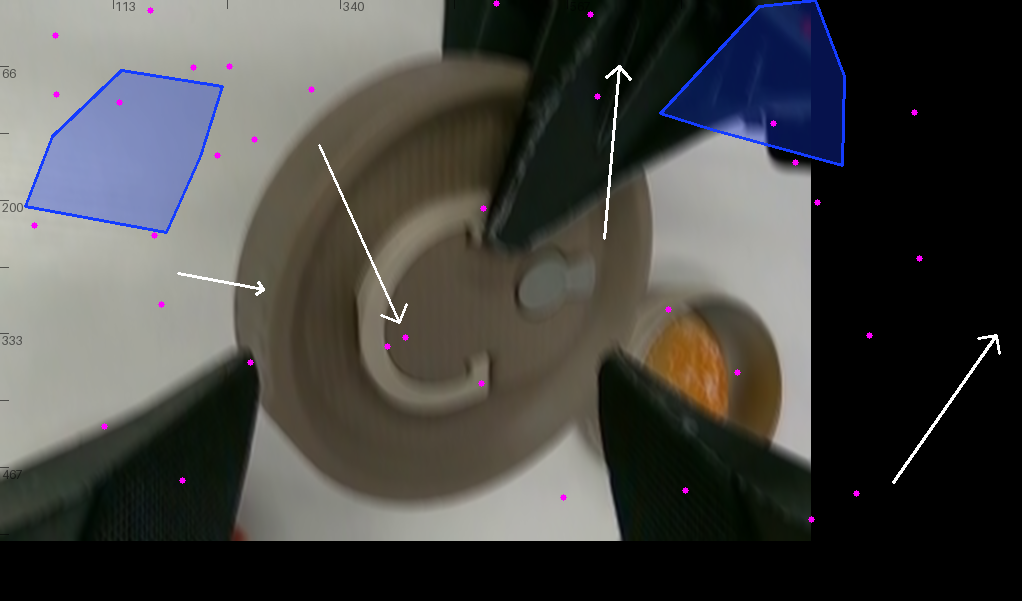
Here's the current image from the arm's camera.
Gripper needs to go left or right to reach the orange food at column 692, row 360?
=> right
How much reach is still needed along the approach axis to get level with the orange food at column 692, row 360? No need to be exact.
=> 0.15m
